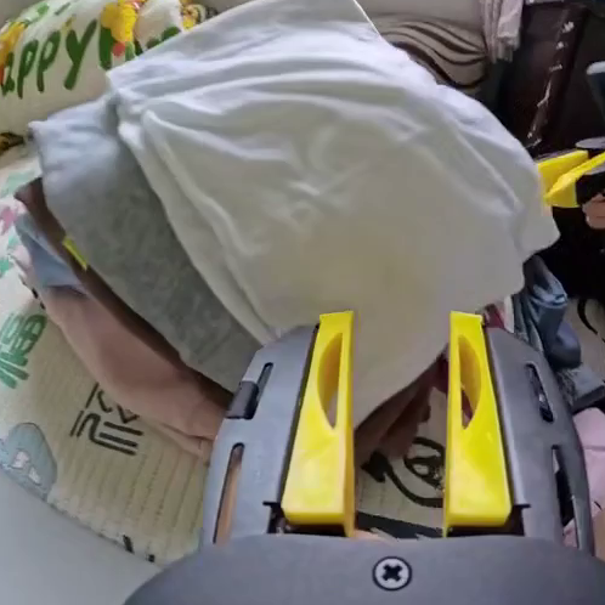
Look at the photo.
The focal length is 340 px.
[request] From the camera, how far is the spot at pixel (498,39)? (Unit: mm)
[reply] Somewhere near 641 millimeters.
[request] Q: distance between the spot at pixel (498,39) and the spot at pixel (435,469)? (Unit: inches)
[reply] That's roughly 40.0 inches.
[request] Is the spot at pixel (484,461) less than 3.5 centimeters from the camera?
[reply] No.
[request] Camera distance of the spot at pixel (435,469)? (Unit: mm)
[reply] Estimated at 202 millimeters.
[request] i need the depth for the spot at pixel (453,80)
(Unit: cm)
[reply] 73.8 centimeters or so.
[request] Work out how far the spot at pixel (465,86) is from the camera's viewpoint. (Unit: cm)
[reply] I'd estimate 74.6 centimeters.
